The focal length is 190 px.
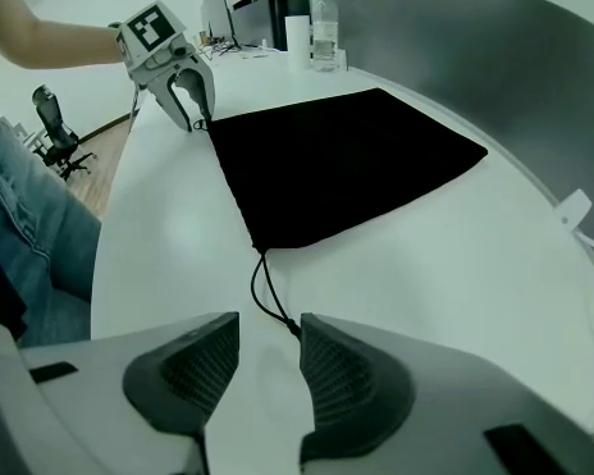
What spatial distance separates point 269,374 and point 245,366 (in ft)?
0.05

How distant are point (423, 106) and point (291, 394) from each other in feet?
1.53

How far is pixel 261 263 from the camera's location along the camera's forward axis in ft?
0.49

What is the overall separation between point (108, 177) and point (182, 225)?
2226 mm

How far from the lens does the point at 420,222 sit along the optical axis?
0.17 metres

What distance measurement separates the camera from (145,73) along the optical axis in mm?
171

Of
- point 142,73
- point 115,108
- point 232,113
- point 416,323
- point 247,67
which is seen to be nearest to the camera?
point 416,323

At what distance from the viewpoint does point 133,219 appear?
0.17 metres

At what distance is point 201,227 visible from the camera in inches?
6.56

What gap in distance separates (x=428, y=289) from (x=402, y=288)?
0.071ft

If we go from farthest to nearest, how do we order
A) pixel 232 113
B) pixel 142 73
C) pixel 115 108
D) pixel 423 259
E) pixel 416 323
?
pixel 115 108
pixel 232 113
pixel 142 73
pixel 423 259
pixel 416 323

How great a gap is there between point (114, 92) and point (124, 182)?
3354 mm

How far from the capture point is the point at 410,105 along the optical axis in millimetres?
289

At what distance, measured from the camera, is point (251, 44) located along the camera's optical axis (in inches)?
31.12

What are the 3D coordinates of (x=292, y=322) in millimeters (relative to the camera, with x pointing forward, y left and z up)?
(125, 2, -56)

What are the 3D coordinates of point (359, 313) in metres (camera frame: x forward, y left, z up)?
(0.129, -0.043, -0.052)

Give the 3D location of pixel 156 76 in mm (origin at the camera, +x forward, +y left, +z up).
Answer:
(183, 200, 236)

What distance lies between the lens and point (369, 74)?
0.38m

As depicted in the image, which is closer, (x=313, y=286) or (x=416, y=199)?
(x=313, y=286)

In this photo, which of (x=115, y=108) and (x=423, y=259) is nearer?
(x=423, y=259)

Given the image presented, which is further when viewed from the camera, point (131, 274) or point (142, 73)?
point (142, 73)

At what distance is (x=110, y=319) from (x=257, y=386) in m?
0.14

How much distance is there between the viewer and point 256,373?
0.357 ft
